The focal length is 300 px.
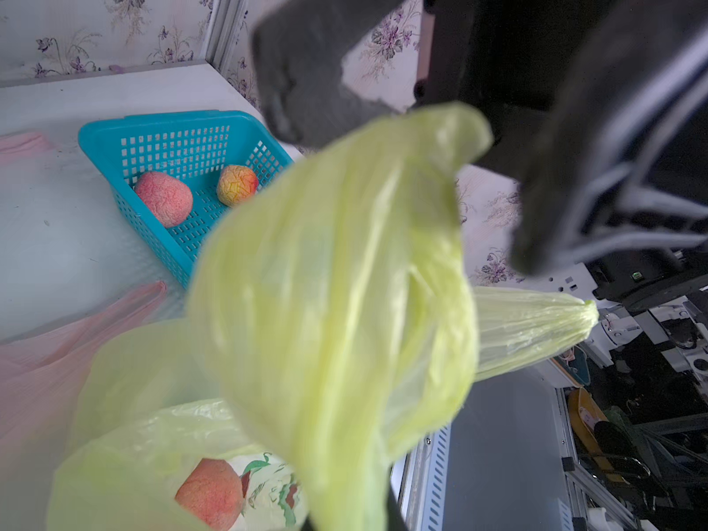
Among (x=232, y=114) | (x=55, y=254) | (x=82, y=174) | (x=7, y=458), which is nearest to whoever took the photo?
(x=7, y=458)

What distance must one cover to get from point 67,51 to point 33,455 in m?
0.545

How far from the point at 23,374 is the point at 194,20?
68.0 cm

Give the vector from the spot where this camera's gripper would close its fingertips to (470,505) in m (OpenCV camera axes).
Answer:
(0.199, 0.336, 0.416)

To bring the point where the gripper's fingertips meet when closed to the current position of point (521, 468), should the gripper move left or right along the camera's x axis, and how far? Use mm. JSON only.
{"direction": "right", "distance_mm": 357}

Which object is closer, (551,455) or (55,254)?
(55,254)

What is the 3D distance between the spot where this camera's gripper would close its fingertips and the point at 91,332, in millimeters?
369

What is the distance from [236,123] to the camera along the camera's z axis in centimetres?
49.1

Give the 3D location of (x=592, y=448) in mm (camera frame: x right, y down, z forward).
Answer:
(1083, 777, 1351)

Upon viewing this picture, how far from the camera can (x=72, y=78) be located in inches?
19.16

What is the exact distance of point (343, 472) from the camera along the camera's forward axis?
0.070 meters

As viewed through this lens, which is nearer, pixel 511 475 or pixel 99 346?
pixel 99 346

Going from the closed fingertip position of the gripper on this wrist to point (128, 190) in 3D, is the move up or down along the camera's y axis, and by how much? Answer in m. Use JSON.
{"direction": "up", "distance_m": 0.126}

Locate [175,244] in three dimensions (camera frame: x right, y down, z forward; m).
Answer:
(-0.194, -0.021, 0.325)

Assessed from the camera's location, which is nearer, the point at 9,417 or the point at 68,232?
the point at 9,417

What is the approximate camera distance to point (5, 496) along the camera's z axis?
9.61 inches

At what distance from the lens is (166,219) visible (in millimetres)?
398

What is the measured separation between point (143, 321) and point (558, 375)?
1.024 metres

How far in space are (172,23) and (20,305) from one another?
57.2 cm

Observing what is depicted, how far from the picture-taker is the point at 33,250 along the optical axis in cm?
33.2

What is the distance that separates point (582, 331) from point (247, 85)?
0.869 meters

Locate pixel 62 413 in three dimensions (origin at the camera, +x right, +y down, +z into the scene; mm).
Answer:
(-276, 131, 285)

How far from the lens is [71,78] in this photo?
485 millimetres

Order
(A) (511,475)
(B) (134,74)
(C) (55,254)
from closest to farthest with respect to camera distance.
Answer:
(C) (55,254) → (B) (134,74) → (A) (511,475)

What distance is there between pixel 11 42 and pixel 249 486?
0.628 m

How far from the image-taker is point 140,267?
0.386m

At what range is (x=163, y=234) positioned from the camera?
0.324 meters
